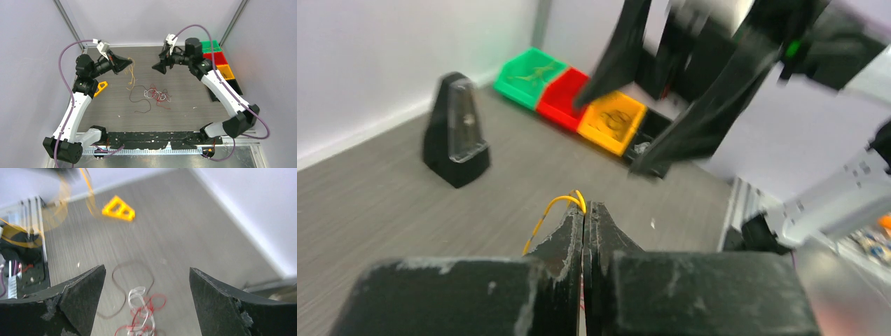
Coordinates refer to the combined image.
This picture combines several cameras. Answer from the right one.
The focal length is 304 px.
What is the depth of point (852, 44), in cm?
26.1
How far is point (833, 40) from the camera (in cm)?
26.1
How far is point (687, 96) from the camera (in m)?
0.282
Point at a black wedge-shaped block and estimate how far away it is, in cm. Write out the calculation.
Pixel: (456, 134)
Endpoints: (424, 138), (481, 124)
Size in the image = sqrt((481 - 424)^2 + (138 - 124)^2) = 59 px
Actual size ≈ 10.7 cm
Depth = focal length * actual size / size in the image = 304 * 10.7 / 59 = 55.1 cm
